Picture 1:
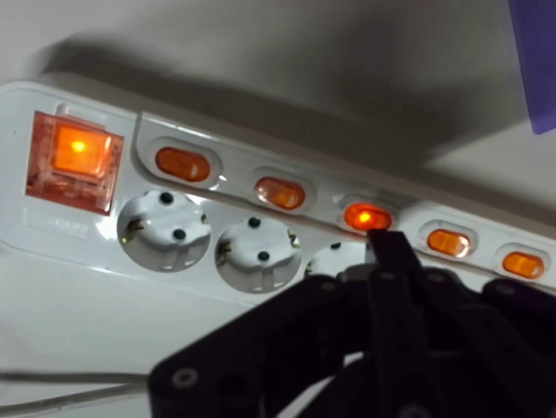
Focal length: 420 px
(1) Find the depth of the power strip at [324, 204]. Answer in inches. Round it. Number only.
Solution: 7
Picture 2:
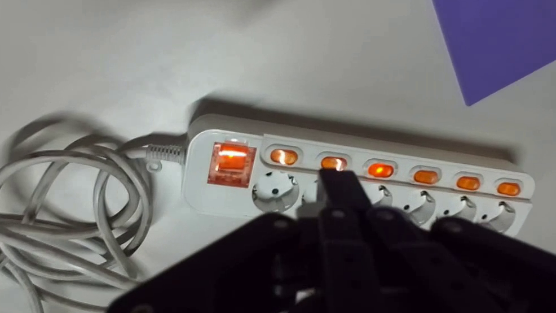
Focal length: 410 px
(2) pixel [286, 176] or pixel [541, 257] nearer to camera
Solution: pixel [541, 257]
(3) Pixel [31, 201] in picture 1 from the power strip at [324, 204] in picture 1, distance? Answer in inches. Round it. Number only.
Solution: 5
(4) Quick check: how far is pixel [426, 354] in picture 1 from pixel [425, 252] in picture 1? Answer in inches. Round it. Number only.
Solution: 5
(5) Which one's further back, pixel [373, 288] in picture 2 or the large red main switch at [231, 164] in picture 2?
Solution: large red main switch at [231, 164] in picture 2
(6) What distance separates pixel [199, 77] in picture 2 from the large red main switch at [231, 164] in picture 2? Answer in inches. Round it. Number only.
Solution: 3
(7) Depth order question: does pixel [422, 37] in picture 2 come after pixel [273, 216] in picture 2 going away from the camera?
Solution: yes
